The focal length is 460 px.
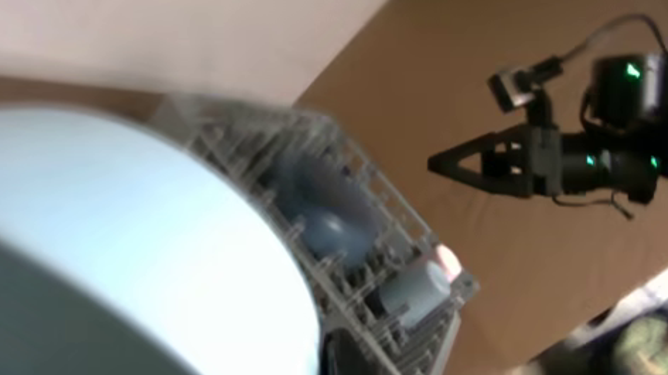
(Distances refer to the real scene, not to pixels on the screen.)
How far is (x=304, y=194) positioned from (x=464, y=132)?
1.862ft

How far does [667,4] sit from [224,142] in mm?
864

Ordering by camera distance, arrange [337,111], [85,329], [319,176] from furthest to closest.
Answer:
[337,111] → [319,176] → [85,329]

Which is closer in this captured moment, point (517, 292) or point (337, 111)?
point (517, 292)

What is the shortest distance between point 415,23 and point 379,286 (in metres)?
0.640

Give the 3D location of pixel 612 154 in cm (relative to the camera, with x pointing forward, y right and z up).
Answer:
(44.1, 26.2, 3.1)

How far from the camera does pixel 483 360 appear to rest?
37.38 inches

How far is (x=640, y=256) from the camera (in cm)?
94.3

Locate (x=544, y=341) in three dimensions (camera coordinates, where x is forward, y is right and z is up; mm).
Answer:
(1025, 463, -341)

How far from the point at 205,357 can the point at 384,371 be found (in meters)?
0.431

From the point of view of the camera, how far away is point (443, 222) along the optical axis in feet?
3.516

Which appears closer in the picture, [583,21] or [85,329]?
[85,329]

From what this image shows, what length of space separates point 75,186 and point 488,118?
1.033 m

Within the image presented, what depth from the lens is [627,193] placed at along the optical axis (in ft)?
1.476

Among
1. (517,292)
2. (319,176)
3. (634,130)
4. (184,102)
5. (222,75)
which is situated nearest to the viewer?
(634,130)

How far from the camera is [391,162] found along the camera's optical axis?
1.103 metres

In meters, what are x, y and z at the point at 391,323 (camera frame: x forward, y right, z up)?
(0.667, 0.082, -0.196)

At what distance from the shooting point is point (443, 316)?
776mm

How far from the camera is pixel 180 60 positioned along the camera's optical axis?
71.0 cm

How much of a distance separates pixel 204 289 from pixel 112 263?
14mm

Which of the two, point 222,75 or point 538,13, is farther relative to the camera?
point 538,13

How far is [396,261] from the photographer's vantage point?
891 mm

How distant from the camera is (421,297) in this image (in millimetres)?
652
